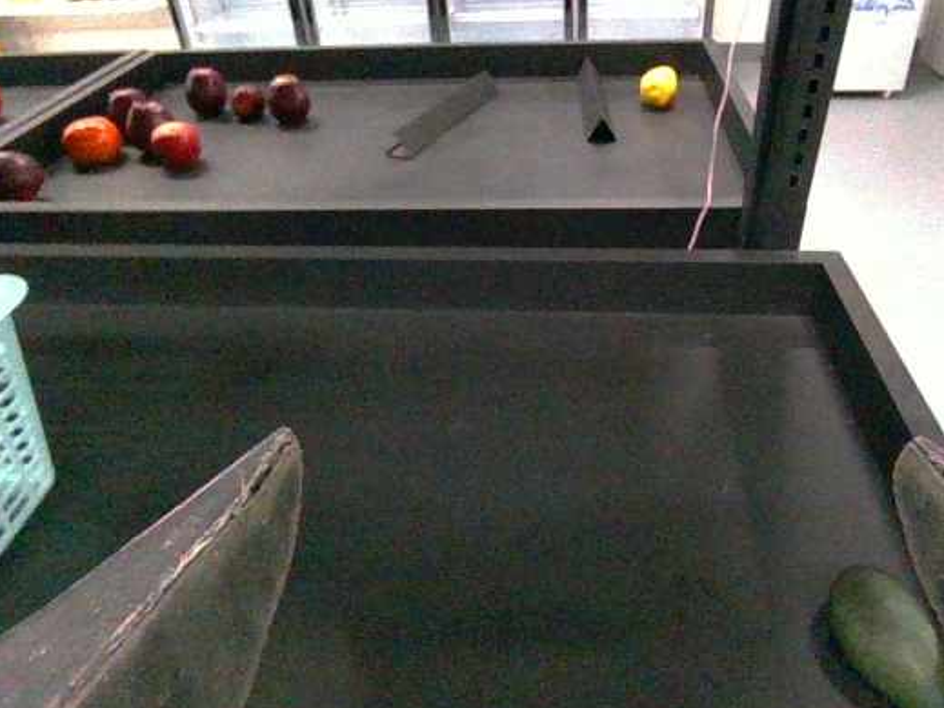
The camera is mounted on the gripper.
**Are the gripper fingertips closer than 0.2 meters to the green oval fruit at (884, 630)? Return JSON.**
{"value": false}

